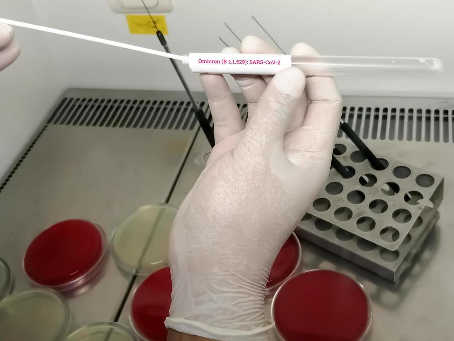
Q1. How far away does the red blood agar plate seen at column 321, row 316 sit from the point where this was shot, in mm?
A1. 558 millimeters

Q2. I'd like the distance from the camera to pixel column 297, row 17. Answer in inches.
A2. 28.9 inches

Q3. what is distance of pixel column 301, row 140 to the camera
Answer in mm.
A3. 547 millimeters

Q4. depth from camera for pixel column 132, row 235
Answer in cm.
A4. 67.3 centimeters

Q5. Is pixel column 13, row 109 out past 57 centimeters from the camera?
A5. yes

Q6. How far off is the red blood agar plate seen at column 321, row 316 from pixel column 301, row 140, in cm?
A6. 14.3 centimeters

